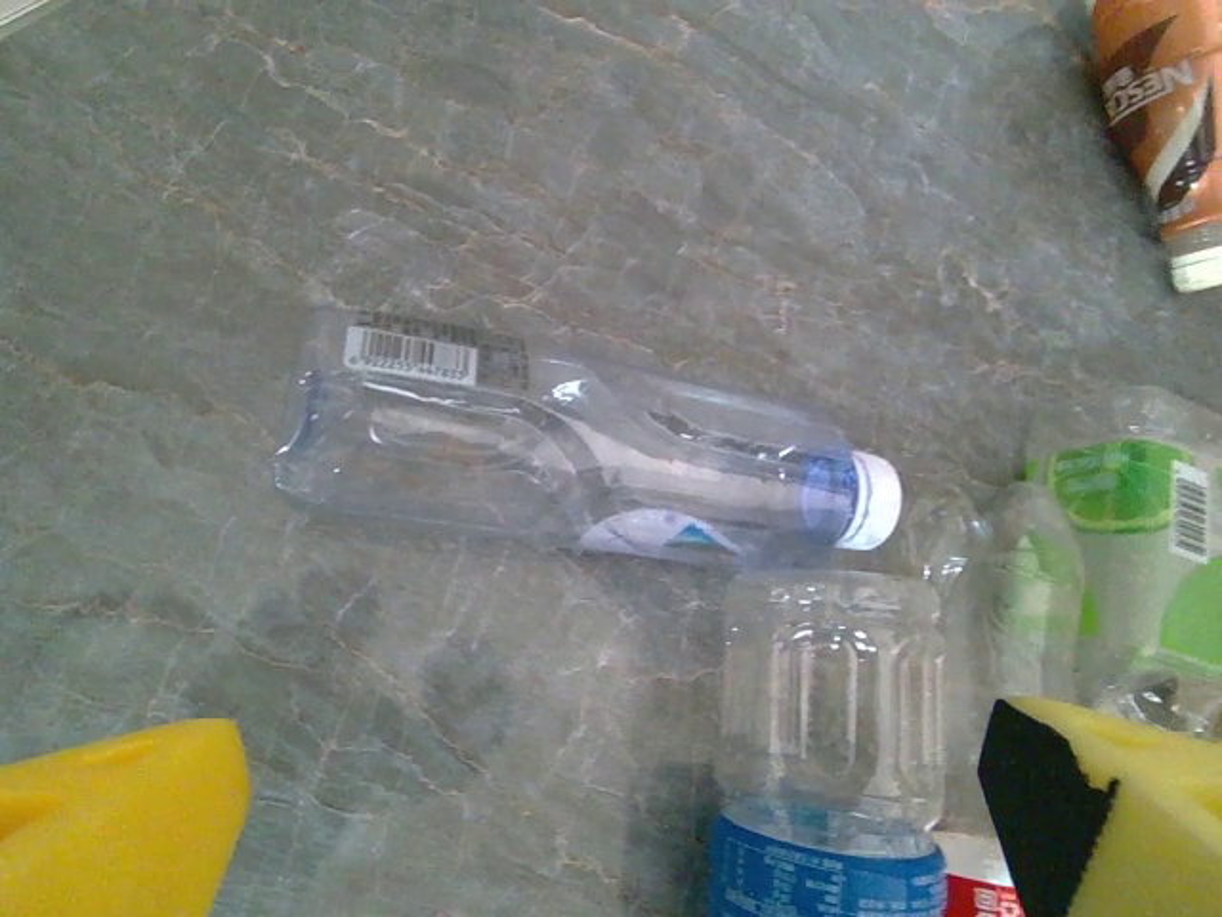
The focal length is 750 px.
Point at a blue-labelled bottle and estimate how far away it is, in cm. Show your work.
Pixel: (833, 767)
Edges: (716, 744), (946, 744)
Apparent size = 946 - 716 = 230 px
Physical size ≈ 6.4 cm
Distance = focal length * physical size / apparent size = 750 * 6.4 / 230 = 20.9 cm
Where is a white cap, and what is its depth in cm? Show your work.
Pixel: (877, 501)
Edges: (865, 548), (881, 456)
Apparent size = sqrt((881 - 865)^2 + (548 - 456)^2) = 93 px
Physical size ≈ 3.0 cm
Distance = focal length * physical size / apparent size = 750 * 3.0 / 93 = 24.2 cm
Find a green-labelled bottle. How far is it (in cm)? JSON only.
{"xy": [1127, 554], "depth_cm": 25.5}
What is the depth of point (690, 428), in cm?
20.5
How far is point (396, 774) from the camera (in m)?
0.210
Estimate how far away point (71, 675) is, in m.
0.188
